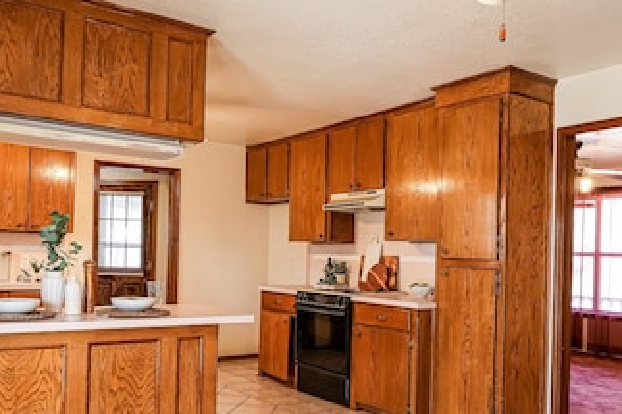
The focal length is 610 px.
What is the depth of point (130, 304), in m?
2.949
